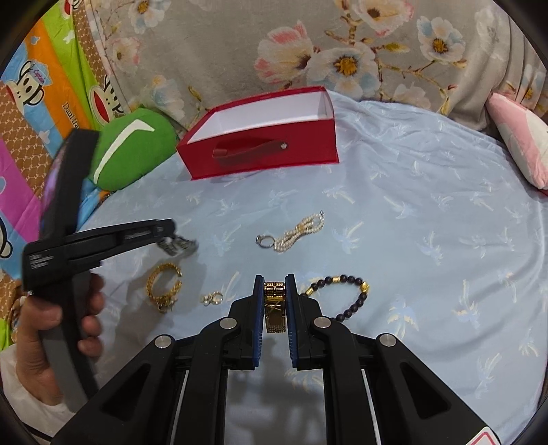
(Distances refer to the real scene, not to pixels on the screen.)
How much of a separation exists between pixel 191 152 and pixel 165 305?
31.0 centimetres

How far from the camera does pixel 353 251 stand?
0.229 m

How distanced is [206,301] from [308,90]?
0.543 m

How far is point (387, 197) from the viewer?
0.280 metres

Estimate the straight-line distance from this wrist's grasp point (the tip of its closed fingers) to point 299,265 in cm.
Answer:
10.5

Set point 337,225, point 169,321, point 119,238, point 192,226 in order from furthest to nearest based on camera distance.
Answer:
point 192,226 > point 337,225 > point 169,321 > point 119,238

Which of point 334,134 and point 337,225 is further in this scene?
point 334,134

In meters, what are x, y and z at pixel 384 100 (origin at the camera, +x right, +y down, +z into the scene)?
(0.334, -0.399, 0.499)

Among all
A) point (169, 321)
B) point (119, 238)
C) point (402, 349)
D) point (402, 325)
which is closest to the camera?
point (402, 349)

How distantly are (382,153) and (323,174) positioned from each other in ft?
0.462

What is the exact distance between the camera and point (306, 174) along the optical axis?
36.6 cm

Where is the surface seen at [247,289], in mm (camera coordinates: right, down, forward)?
(-30, 64, 223)

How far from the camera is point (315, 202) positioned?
0.305 metres

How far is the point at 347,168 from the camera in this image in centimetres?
35.6

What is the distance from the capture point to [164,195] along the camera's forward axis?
0.432 meters

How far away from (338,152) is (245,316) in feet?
1.310

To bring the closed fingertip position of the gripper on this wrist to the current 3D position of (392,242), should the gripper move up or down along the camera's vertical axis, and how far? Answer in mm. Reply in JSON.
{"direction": "up", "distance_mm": 22}

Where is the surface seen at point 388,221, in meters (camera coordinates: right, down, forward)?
(0.146, -0.010, 0.247)

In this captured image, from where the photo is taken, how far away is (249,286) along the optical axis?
0.739ft

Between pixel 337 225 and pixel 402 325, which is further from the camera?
pixel 337 225

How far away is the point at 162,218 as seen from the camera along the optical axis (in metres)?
0.365

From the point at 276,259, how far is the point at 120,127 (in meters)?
0.721

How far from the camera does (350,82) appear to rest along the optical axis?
0.477m

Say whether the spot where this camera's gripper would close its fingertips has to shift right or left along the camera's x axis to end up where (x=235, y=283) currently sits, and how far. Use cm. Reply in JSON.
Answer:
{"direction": "left", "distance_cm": 4.6}

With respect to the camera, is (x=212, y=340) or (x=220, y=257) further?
(x=220, y=257)

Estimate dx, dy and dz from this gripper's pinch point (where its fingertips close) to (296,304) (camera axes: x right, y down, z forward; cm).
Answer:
(0.8, -0.5, -4.3)

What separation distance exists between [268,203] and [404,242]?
0.203 meters
